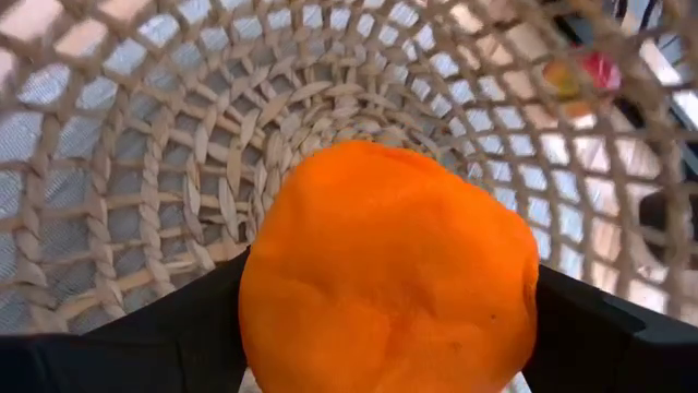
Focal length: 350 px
Question: For this image, is the camera closer to the point at (x=460, y=93) or not, when compared with the point at (x=570, y=18)? (yes/no)
Answer: no

Question: Tell me how far it is between the point at (x=647, y=163) and the point at (x=638, y=52). (in centimeters) Leave out the unit.
Answer: 5.8

Question: Depth check: is the point at (x=638, y=137) in front of the point at (x=600, y=254) from the camera's point of view? (yes/no)
Answer: yes

Question: Find the depth of the point at (x=638, y=52). (in centimeters) Leave out the unit.
Answer: 15.7

Question: What is the distance between the camera and the point at (x=647, y=163) (centimeters)? Leave out the unit.
Answer: 18.0

